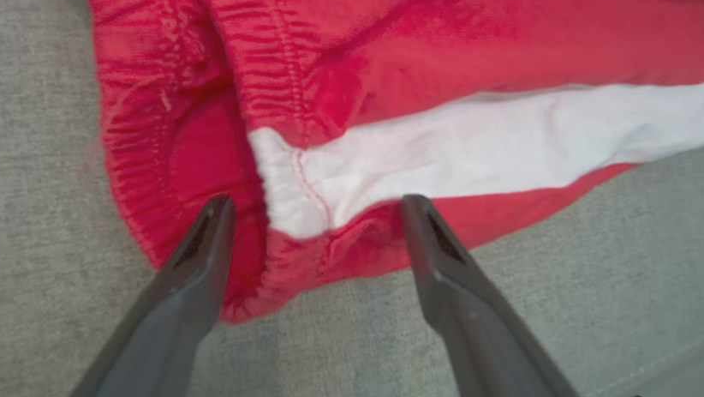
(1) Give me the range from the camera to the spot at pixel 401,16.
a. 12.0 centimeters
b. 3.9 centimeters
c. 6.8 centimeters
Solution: a. 12.0 centimeters
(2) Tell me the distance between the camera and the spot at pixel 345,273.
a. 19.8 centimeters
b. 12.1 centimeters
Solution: b. 12.1 centimeters
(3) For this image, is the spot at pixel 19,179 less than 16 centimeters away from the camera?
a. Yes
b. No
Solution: a. Yes
